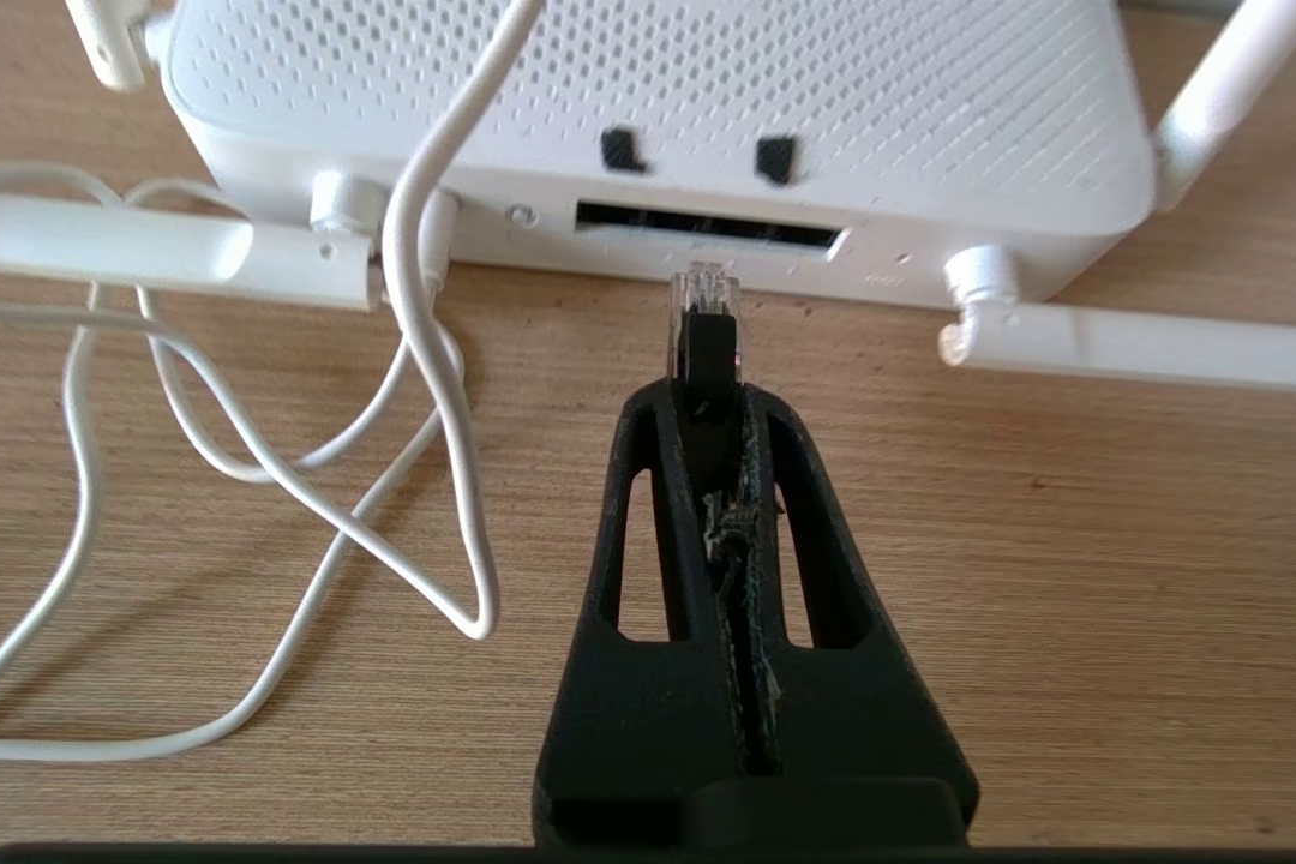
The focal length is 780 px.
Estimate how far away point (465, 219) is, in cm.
17.0
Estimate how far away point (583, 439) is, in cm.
17.5
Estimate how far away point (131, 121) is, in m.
0.190
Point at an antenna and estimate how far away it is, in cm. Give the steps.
Position in the image: (1191, 115)
Endpoints: (1196, 69), (1250, 109)
Size in pixels = √((1250 − 1196)² + (109 − 69)²) = 67 px
Actual size ≈ 1.5 cm
Depth = focal length × actual size / size in pixels = 780 × 1.5 / 67 = 17.5 cm
